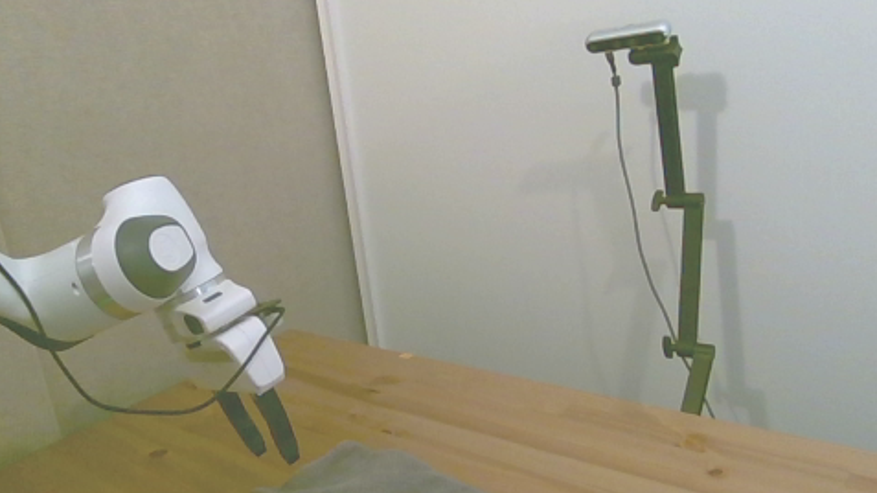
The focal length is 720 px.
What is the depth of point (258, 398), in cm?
78.1
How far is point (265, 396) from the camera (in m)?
0.79
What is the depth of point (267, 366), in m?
0.75
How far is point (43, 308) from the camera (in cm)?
69.7
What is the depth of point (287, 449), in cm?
80.6
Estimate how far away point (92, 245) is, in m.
0.69
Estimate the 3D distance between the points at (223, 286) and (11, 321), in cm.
20.7
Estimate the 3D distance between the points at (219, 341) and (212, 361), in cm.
8.1
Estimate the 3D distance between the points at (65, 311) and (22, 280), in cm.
5.2
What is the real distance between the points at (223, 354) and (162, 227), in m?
0.16
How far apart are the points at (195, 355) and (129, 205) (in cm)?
21.4
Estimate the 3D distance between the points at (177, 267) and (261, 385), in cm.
14.8
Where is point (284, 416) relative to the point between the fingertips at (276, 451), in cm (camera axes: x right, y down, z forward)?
1.6, -5.2, -4.9
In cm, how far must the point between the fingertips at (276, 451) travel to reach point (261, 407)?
9.2
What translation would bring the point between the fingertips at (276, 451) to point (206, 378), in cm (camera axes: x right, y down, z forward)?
-8.3, -8.5, 0.6
